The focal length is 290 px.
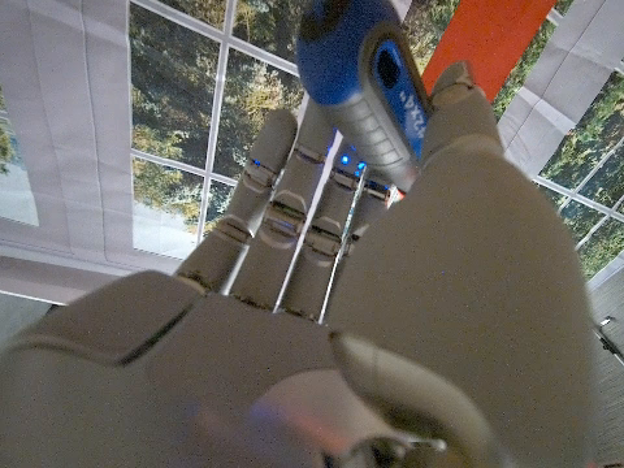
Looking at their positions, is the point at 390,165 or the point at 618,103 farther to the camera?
the point at 618,103

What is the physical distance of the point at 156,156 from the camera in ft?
1.65

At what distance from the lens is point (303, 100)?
1.487 feet

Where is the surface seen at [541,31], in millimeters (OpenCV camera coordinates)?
(346, -281, 414)

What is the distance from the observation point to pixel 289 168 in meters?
0.12

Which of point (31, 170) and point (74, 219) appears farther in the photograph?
point (74, 219)

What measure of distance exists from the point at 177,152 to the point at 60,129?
0.524ft

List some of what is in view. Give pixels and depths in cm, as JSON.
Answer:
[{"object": "screwdriver", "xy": [364, 79], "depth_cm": 8.0}]

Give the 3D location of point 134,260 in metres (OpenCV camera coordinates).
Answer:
(-0.361, 0.052, 0.630)

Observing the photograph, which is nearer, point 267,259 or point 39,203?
point 267,259

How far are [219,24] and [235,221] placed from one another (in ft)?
1.27

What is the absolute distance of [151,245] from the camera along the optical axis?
0.61m

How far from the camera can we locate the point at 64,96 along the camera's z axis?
1.472ft

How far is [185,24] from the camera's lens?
39.8 centimetres

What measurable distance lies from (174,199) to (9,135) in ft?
0.74

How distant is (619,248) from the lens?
66.7 cm

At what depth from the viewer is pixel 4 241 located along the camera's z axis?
1.965 feet
